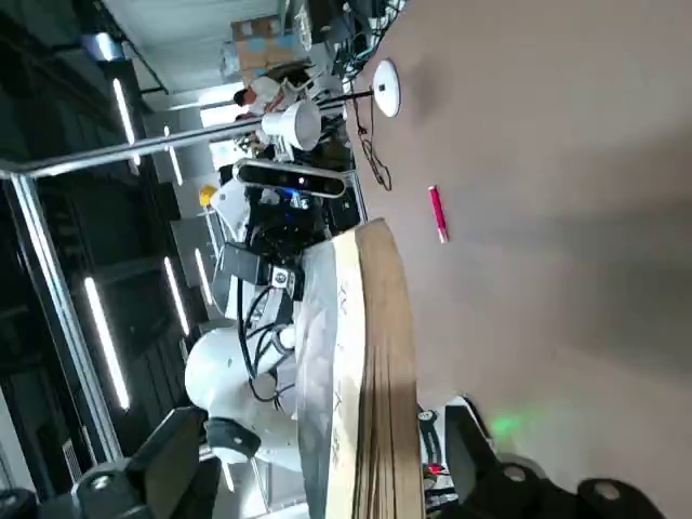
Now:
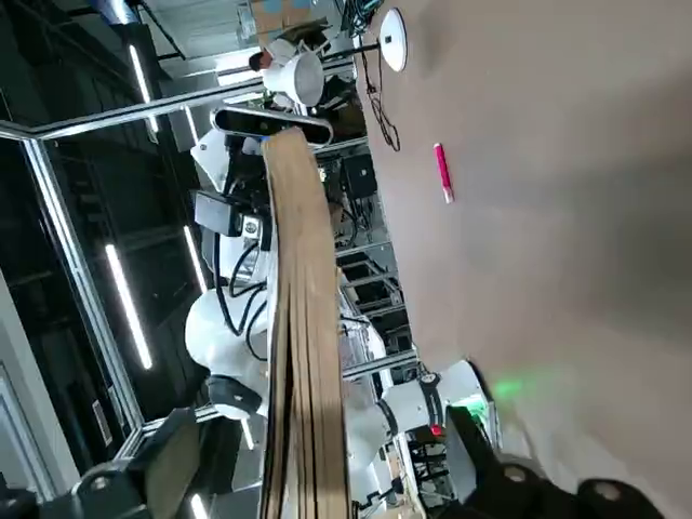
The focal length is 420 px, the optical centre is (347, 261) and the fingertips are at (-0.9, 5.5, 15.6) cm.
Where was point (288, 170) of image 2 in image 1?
[373, 252]
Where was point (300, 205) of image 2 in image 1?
[383, 282]
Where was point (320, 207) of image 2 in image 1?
[399, 282]
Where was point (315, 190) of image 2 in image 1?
[396, 269]
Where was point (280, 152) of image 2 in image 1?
[368, 238]
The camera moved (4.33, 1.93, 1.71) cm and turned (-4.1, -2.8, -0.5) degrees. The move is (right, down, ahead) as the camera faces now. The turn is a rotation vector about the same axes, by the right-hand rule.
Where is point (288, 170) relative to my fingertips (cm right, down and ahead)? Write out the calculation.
In image 1: (373, 252)
Lens distortion: small
Corrected for the turn = (373, 252) rotated by (4.1, 2.8, 0.5) degrees = (394, 222)
Shift in x = 394 - 288 = 106 px
Pixels from centre = 394 - 347 = 47 px
Depth = (focal length * move right - pixels from centre * move ahead) / shift = (420 * 4.33 - 47 * 1.71) / 106 = (1818.6 - 80.37) / 106 = 1738.23 / 106 = 16.4 cm
Right of the camera = (x - centre x) * depth / focal length = (288 - 347) * 16.4 / 420 = -2.3 cm
Down from the camera = (y - centre y) * depth / focal length = (170 - 261) * 16.4 / 420 = -3.6 cm
From the fingertips = (right, down, depth) - fingertips = (-2.3, -3.6, 16.4) - (-0.9, 5.5, 15.6) = (-1.4, -9.1, 0.8) cm
Between the fingers? no
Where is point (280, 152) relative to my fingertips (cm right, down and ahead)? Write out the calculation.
In image 1: (368, 238)
Lens distortion: small
Corrected for the turn = (368, 238) rotated by (4.1, 2.8, 0.5) degrees = (389, 208)
Shift in x = 389 - 280 = 109 px
Pixels from centre = 389 - 347 = 42 px
Depth = (focal length * move right - pixels from centre * move ahead) / shift = (420 * 4.33 - 42 * 1.71) / 109 = (1818.6 - 71.82) / 109 = 1746.78 / 109 = 16.0 cm
Right of the camera = (x - centre x) * depth / focal length = (280 - 347) * 16.0 / 420 = -2.6 cm
Down from the camera = (y - centre y) * depth / focal length = (152 - 261) * 16.0 / 420 = -4.2 cm
From the fingertips = (right, down, depth) - fingertips = (-2.6, -4.2, 16.0) - (-0.9, 5.5, 15.6) = (-1.7, -9.7, 0.4) cm
Between the fingers? no
